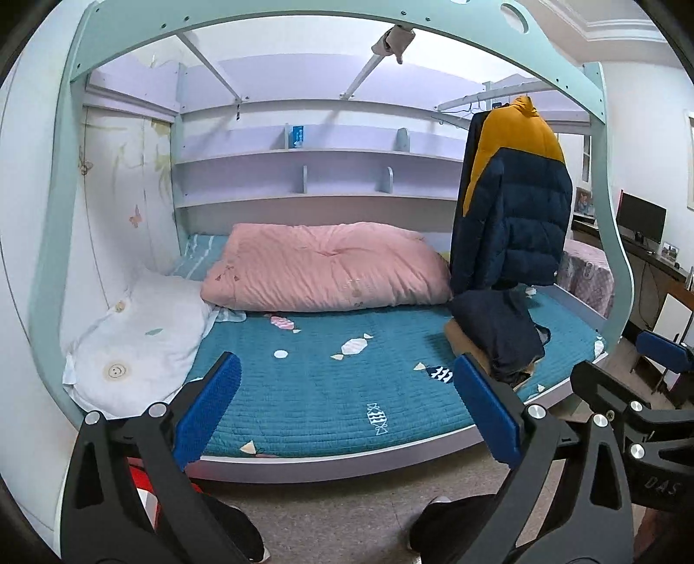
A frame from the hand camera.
> Is point column 472, row 145 more in the foreground than the shelves near column 312, row 173? Reply YES or NO.
YES
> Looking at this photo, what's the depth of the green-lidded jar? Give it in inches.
green-lidded jar not visible
> Give the pixel coordinates of a bed.
column 329, row 408
